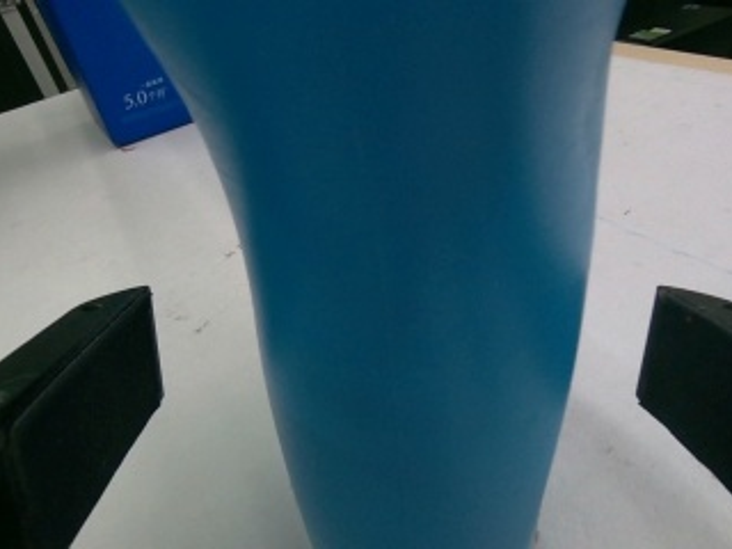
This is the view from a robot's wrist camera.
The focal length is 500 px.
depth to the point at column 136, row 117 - 0.37m
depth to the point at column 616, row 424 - 0.16m
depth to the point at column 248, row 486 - 0.15m
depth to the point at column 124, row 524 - 0.15m
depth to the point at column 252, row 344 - 0.20m
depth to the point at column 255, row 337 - 0.20m
